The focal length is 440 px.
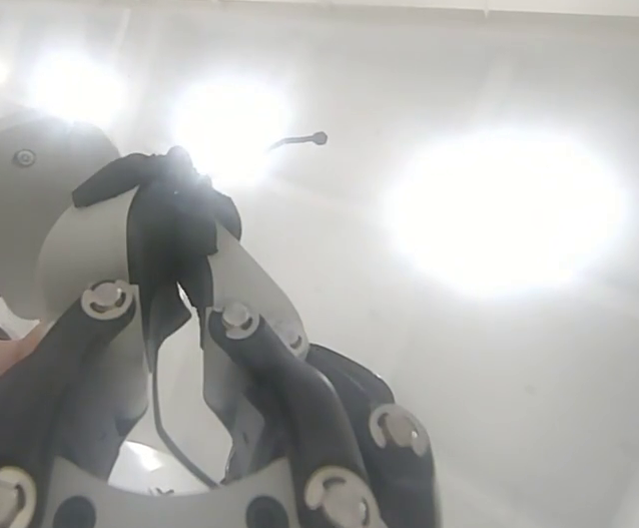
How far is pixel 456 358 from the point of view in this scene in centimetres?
526.5

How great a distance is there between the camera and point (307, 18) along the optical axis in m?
4.87

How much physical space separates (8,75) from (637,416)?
815.1cm

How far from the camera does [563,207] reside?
15.562ft

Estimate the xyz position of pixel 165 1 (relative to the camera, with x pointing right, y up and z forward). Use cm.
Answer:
(-201.7, 353.8, 527.3)

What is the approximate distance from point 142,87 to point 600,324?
5.48m

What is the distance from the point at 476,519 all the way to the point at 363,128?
13.133 feet

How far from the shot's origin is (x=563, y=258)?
4840 millimetres

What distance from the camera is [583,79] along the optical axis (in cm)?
444.0

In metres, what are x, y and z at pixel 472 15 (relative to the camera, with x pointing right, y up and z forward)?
(1.326, 2.343, 4.488)

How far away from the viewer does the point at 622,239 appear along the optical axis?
4.71 meters

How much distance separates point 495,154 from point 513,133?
8.90 inches

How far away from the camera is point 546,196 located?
474.9 centimetres

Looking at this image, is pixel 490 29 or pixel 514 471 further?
pixel 514 471

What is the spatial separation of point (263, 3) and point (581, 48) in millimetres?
3029

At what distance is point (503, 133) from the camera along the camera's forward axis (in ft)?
15.34

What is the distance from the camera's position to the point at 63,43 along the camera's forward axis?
5.43 m

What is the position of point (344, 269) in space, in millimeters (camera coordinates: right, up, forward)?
(177, -13, 5372)

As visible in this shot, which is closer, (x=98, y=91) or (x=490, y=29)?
(x=490, y=29)

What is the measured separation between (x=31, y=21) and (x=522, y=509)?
8356mm
